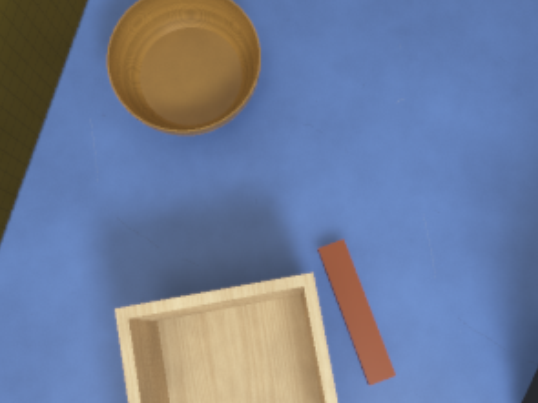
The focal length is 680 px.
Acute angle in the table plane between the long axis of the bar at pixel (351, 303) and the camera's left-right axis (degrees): 70 deg
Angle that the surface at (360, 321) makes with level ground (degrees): 1 deg
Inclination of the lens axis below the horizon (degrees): 79 deg
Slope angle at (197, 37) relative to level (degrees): 2 deg
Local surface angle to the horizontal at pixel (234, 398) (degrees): 0 deg
